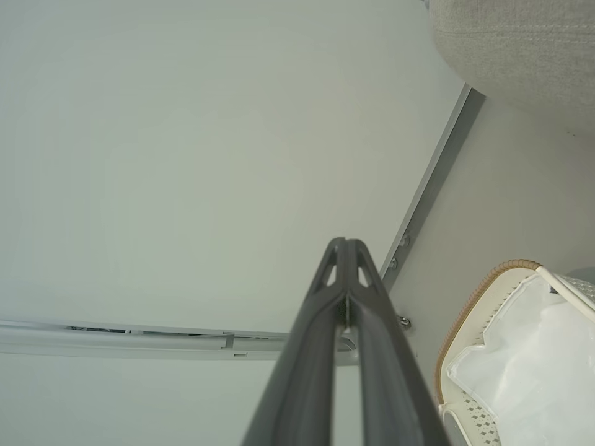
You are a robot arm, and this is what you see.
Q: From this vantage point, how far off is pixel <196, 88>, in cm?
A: 63.8 centimeters.
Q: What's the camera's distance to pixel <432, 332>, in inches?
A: 28.3 inches.
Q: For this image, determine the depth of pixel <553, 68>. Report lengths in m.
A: 0.201 meters.
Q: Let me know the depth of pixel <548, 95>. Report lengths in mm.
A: 233 millimeters.
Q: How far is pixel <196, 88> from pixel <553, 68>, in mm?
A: 597 millimeters.
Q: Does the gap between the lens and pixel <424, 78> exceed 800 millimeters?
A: No.
